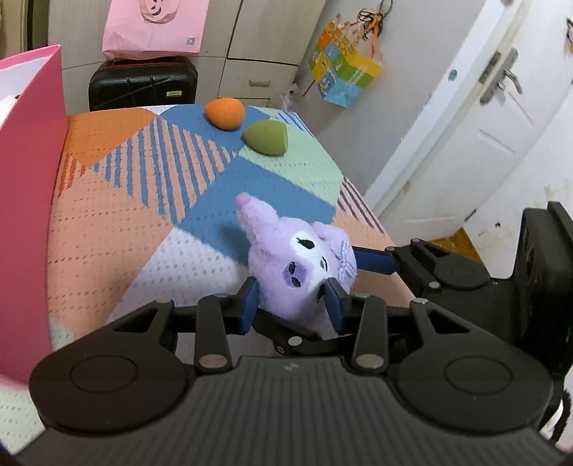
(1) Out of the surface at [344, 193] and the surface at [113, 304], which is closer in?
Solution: the surface at [113, 304]
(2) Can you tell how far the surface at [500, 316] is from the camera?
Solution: 10.8 centimetres
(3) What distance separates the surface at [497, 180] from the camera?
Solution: 107.0 centimetres
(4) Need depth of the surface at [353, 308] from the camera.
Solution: 10.9 centimetres
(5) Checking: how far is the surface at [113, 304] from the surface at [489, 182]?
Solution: 146.0 centimetres
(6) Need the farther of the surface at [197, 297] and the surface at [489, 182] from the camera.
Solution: the surface at [489, 182]
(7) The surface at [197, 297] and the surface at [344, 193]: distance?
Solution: 20.8 centimetres
